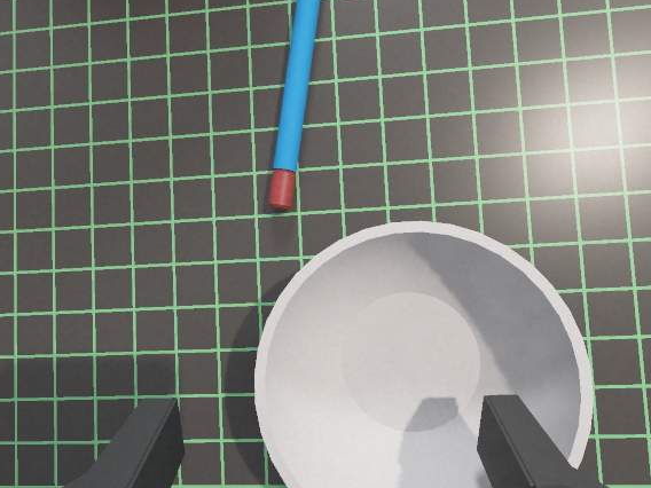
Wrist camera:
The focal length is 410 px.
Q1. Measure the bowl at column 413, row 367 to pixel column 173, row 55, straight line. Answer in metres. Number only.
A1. 0.142

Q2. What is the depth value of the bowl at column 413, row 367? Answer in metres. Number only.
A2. 0.136

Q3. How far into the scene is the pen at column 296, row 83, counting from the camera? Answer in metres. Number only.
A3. 0.140

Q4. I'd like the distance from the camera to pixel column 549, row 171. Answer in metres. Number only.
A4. 0.136

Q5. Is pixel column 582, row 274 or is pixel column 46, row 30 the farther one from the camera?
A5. pixel column 46, row 30

